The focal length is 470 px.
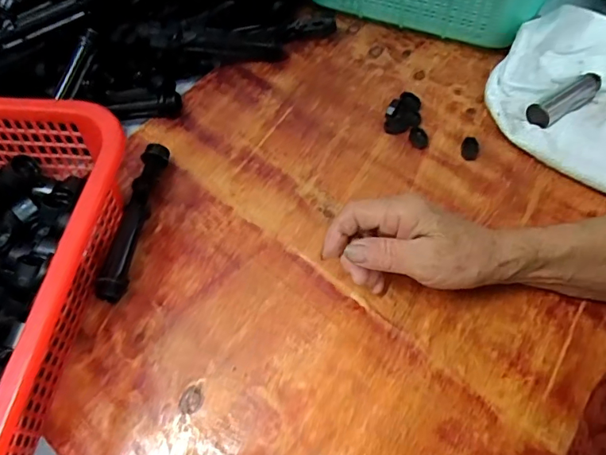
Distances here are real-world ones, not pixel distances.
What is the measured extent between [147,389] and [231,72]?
32.5cm

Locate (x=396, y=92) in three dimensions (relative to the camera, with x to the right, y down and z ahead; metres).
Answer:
(0.095, -0.136, 0.480)

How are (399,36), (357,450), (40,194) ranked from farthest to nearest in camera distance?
(399,36), (40,194), (357,450)

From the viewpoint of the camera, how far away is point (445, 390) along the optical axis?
338mm

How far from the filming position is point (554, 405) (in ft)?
1.079

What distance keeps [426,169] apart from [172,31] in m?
0.279

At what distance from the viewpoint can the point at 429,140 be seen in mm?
444

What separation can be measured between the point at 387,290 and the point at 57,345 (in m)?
0.243

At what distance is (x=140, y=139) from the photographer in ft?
1.522

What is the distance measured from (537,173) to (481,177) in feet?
0.164

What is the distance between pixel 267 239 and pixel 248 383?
118mm

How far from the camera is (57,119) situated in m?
0.370

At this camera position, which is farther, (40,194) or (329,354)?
(40,194)

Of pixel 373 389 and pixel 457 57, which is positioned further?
pixel 457 57

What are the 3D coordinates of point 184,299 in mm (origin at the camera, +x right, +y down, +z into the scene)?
(-94, 57, 377)

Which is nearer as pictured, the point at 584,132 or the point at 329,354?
the point at 329,354

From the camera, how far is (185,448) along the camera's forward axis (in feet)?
1.069

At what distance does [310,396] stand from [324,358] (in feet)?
0.094

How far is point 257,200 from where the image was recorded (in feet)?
1.381

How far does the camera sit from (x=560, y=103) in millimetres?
433

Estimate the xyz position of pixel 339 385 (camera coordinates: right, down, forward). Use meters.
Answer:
(0.026, 0.114, 0.342)

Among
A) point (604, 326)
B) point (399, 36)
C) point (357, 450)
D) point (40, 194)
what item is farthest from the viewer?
point (399, 36)

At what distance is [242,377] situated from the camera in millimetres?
349
